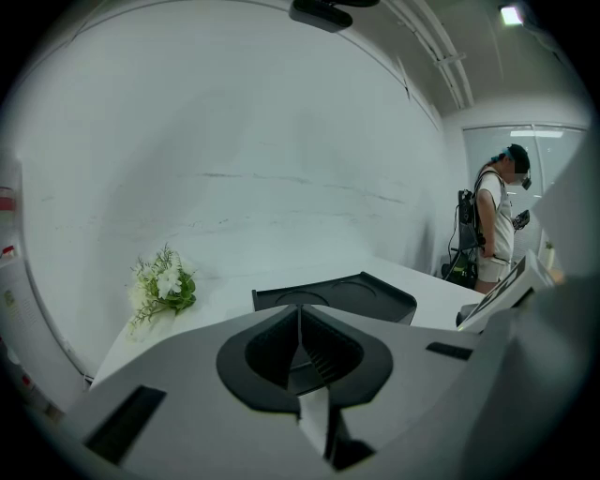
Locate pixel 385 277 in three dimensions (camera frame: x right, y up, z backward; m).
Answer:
(0.306, -0.139, -0.447)

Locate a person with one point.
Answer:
(497,225)

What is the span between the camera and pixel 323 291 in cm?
24.1

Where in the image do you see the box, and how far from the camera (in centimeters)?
[337,294], 23.0 centimeters

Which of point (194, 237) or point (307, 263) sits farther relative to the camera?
point (307, 263)

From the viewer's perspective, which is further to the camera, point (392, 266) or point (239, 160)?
point (392, 266)

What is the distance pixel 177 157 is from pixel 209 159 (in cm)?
9.2

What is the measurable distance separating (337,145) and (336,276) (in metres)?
0.49

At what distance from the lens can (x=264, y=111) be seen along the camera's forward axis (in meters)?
0.35

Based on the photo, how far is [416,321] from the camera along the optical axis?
22.7 cm

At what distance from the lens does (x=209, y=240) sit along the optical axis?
366 millimetres

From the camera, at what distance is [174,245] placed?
32.3 centimetres

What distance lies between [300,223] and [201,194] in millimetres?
318

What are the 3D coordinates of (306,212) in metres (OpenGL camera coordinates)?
(0.023, 0.088, -0.483)

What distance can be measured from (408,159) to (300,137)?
0.81 m

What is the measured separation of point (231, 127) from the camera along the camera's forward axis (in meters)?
0.33

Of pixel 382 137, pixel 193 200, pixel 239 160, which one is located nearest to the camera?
pixel 193 200

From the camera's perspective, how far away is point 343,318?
3.22 inches

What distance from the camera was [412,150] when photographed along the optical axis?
76.3 cm
